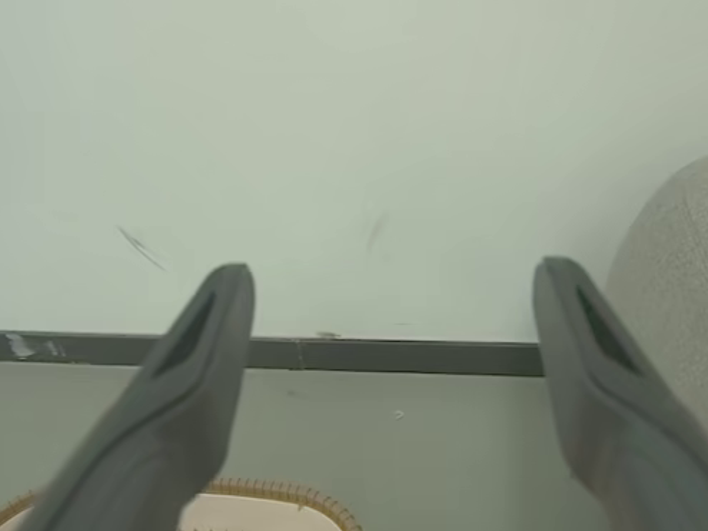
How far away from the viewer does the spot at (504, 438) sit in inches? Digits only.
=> 27.7
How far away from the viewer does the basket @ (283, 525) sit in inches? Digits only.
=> 20.3
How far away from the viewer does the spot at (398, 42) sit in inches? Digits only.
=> 22.2
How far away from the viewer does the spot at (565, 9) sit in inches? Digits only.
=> 20.7
